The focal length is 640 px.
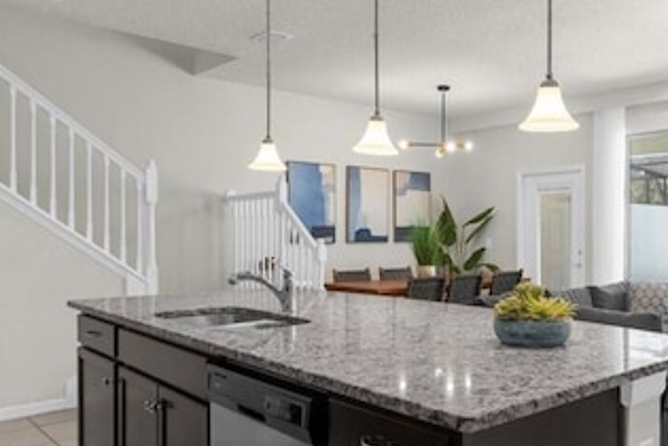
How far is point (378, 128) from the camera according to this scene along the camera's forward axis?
10.7 feet

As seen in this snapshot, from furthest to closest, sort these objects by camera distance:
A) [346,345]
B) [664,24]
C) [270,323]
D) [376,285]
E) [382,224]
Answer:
[382,224] > [376,285] > [664,24] > [270,323] > [346,345]

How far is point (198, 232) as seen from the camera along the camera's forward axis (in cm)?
669

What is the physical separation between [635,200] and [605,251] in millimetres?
702

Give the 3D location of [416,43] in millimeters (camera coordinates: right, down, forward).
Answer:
(706, -1483, 5302)

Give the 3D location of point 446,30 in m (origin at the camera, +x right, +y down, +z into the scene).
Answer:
(0.89, -1.49, 4.92)

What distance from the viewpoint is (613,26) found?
457cm

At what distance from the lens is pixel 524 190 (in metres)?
7.82

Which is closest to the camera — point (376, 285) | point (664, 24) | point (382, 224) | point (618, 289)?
point (664, 24)

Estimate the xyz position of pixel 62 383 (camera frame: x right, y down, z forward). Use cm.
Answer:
(-188, 115, 508)

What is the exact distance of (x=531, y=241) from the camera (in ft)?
25.5

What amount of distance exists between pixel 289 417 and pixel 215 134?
5.40 meters

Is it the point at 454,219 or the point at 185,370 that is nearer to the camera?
the point at 185,370

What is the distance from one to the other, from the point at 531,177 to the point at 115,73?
466 centimetres

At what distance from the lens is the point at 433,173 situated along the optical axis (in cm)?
862

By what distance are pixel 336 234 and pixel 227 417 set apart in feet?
18.3

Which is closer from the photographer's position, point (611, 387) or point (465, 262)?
point (611, 387)

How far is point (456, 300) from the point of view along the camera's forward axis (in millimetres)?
6109

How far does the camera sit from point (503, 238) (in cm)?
807

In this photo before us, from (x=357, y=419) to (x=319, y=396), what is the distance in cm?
17

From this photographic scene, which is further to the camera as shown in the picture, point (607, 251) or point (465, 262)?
point (465, 262)

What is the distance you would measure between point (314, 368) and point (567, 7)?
3.58 m

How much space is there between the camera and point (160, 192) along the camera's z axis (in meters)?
6.48
